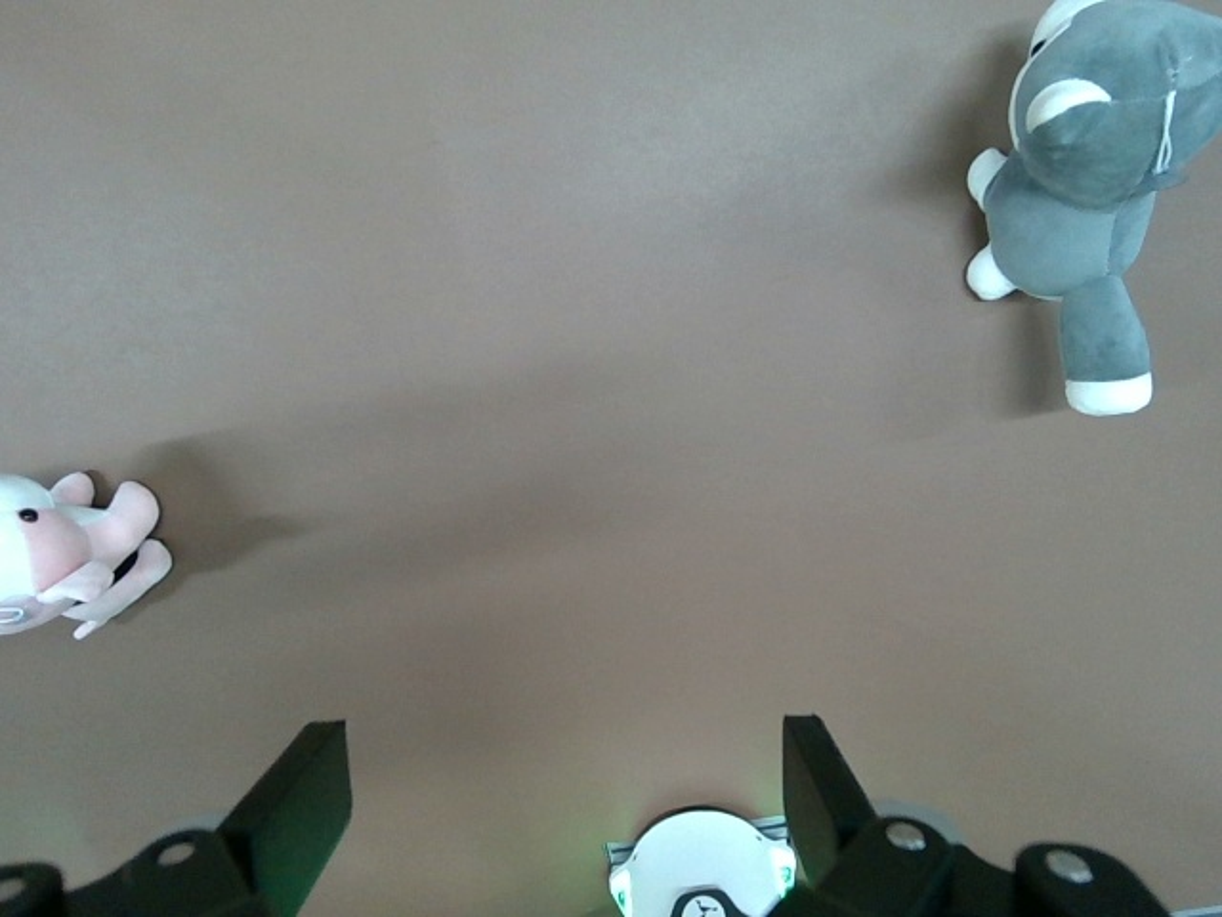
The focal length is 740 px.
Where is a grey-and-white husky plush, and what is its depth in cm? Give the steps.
Position in the image: (1089, 211)
Edges: (971, 167), (1152, 213)
Size in pixels = sqrt((1152 - 971)^2 + (213 - 167)^2) = 187 px
Actual size: about 12.3 cm
Depth = focal length * actual size / size in pixels = 740 * 12.3 / 187 = 48.7 cm
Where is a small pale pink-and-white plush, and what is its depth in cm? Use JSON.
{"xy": [46, 553], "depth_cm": 51.7}
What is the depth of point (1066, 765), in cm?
71.2
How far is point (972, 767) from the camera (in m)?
0.71
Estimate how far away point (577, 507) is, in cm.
64.1
